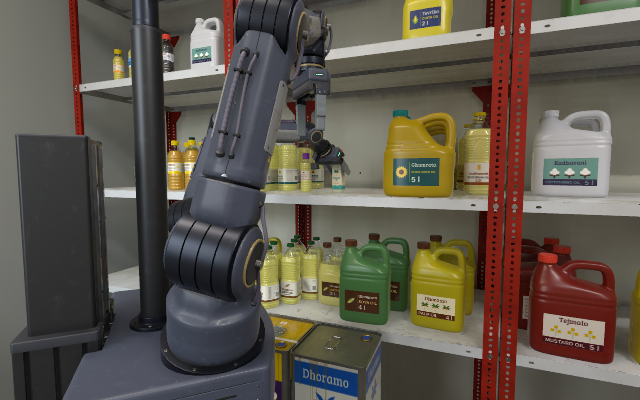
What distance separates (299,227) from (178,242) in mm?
1467

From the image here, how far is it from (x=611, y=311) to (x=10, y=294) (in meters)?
2.313

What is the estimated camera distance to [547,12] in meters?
1.466

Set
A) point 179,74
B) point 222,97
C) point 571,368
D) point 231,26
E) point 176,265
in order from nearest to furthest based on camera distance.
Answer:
point 176,265, point 222,97, point 571,368, point 231,26, point 179,74

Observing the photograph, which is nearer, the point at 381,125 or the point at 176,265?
the point at 176,265

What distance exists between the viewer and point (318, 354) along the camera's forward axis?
3.476 ft

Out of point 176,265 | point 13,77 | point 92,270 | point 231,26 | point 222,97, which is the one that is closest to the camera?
point 176,265

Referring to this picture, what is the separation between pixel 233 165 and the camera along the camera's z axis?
46.9cm

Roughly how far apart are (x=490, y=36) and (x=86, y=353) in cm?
119.9

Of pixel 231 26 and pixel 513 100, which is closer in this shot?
pixel 513 100

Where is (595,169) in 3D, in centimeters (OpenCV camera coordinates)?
(85.8, -9.5, 110.5)

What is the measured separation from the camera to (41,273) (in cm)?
54.0

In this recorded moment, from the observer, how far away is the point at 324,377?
1.016m

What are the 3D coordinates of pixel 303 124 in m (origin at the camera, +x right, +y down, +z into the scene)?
(-0.040, -0.185, 0.869)

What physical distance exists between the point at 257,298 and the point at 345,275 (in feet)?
2.560

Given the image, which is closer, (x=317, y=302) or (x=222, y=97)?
(x=222, y=97)

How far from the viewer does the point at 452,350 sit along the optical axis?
1.117 m

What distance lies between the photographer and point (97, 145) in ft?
2.062

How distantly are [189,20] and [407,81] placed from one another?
1.313 metres

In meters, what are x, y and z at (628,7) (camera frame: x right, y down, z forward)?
(0.813, -0.507, 0.935)

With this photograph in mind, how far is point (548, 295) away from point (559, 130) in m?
0.535

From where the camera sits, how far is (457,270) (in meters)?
1.193

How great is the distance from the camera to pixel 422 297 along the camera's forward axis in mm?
1218
